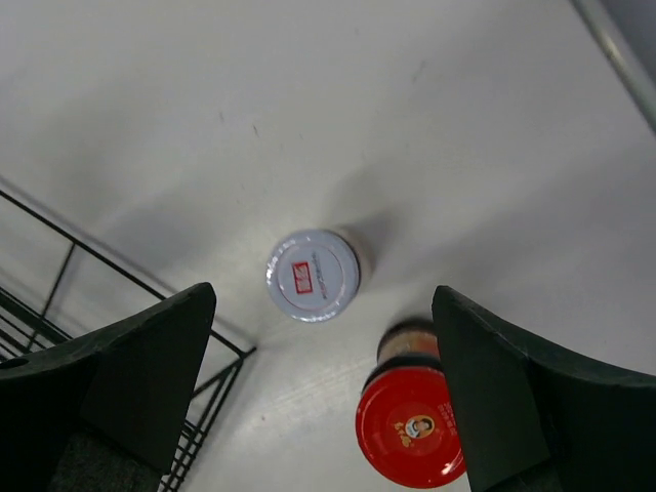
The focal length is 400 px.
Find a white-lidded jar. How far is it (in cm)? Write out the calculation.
Pixel: (318, 269)
Edges: (318, 230), (318, 321)
Span in the image = 321 - 230 = 91 px
Real span ≈ 6.0 cm
Distance from the camera = focal length * real span / span in the image = 400 * 6.0 / 91 = 26.4 cm
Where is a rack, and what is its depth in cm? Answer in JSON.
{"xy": [28, 328], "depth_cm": 42.5}
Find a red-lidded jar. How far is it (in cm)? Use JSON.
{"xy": [406, 431], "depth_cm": 21.6}
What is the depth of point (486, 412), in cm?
9.6
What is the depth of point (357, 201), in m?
0.351
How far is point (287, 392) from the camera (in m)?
0.374
